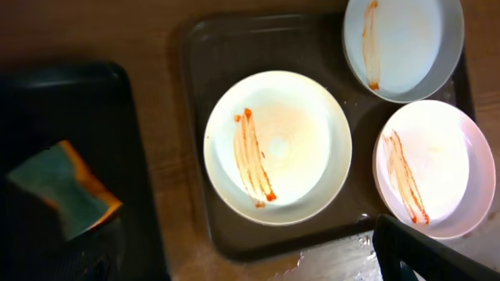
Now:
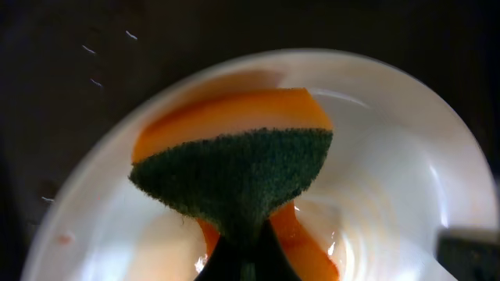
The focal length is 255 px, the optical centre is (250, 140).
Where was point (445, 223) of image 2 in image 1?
[338, 110]
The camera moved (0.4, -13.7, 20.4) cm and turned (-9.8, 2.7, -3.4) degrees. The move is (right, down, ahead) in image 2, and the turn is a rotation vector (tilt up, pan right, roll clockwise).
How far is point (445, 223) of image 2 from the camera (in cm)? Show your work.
Same point in image 1: (338, 110)
Lens distortion: small
With the camera's turn undone = (338, 110) rotated by (9.8, -2.7, 3.4) degrees = (330, 70)
Disparity in y = 70 - 223 = -153 px
Pixels from centre = 70 - 140 = -70 px
Depth = (focal length * move down - pixels from centre * move ahead) / disparity = (255 * (-13.7) - (-70) * 20.4) / (-153) = (-3493.5 - (-1428)) / (-153) = -2065.5 / (-153) = 13.5 cm
